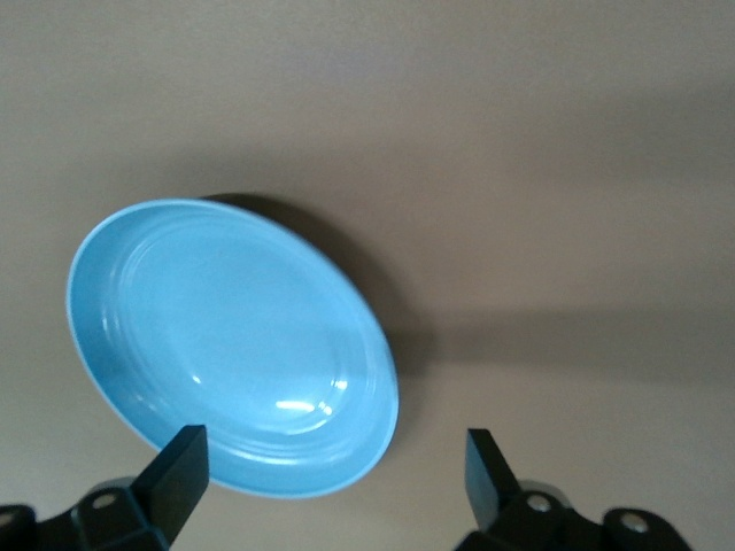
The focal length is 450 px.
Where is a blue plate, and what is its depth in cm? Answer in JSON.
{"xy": [231, 343], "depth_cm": 26.1}
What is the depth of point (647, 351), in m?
0.20
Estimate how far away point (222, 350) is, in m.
0.27
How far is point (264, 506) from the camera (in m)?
0.34
